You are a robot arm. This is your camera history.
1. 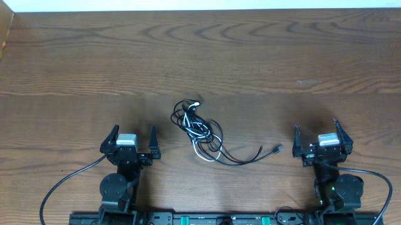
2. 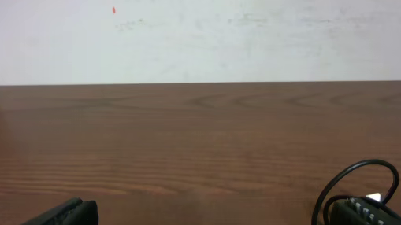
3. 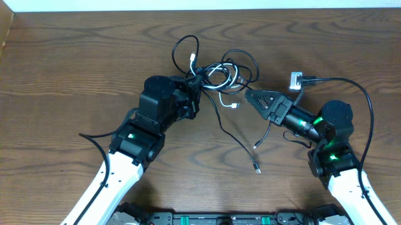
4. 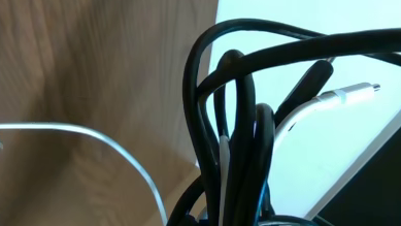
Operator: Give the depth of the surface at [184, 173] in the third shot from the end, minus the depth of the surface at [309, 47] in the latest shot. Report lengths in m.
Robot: 0.266 m
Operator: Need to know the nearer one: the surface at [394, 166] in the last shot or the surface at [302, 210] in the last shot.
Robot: The surface at [302, 210] in the last shot
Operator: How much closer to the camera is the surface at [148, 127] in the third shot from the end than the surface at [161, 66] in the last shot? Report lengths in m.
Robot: 0.087 m
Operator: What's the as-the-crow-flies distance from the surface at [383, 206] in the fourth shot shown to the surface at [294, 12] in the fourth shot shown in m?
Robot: Approx. 0.788 m
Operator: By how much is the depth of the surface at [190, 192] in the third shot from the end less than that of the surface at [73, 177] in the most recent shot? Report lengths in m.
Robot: 0.192 m
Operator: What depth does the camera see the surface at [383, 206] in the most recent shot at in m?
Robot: Approx. 1.005 m
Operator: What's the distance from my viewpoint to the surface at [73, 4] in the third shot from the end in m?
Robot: Approx. 0.557 m
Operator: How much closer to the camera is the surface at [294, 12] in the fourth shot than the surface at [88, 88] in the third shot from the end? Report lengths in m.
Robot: 0.109 m
